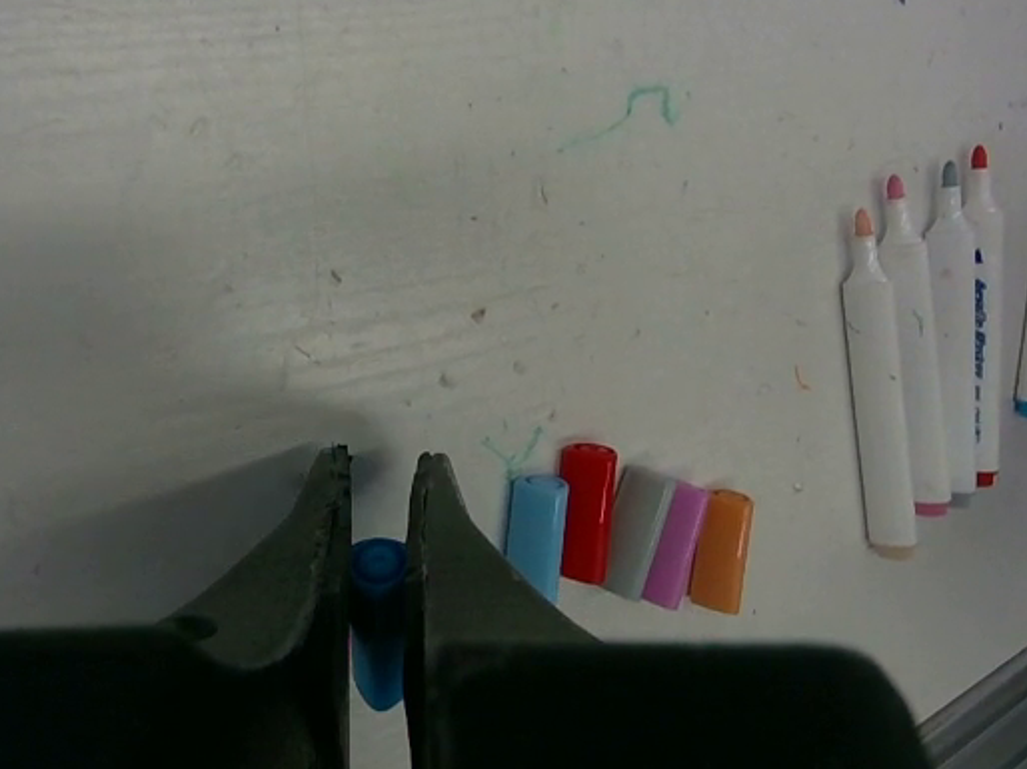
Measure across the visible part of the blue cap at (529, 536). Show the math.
Actual size ≈ 1.2 cm
Edge pixels: (508, 534), (562, 540)
Size in the image = √((562 - 508)² + (540 - 534)²) = 54 px
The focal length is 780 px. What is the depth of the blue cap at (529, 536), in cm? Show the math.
Distance = focal length × actual size / size in the image = 780 × 1.2 / 54 = 17.3 cm
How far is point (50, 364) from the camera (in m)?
0.128
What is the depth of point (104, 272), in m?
0.130
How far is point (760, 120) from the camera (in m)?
0.196
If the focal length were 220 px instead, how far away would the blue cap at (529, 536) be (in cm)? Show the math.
Distance = focal length × actual size / size in the image = 220 × 1.2 / 54 = 4.9 cm
